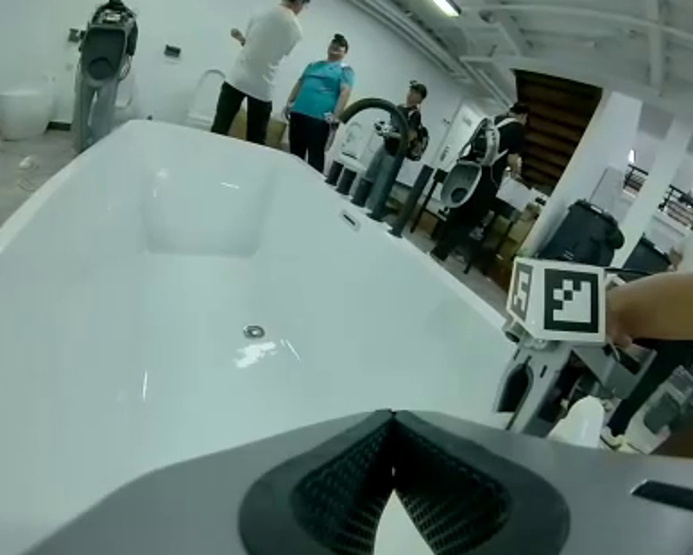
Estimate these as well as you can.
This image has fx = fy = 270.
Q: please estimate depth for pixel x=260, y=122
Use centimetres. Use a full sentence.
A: Measured from the camera, pixel x=260, y=122 is 195.5 cm away.
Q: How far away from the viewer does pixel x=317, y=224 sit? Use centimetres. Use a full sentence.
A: The depth of pixel x=317, y=224 is 88.9 cm.
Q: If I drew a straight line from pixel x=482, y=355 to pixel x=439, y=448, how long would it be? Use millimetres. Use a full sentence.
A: distance from pixel x=482, y=355 to pixel x=439, y=448 is roughly 430 mm
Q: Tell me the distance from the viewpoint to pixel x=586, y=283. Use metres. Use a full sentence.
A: Pixel x=586, y=283 sits 0.171 m from the camera.
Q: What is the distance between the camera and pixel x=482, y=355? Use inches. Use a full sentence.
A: Looking through the camera, pixel x=482, y=355 is about 17.1 in away.
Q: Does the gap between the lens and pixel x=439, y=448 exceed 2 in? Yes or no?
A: yes
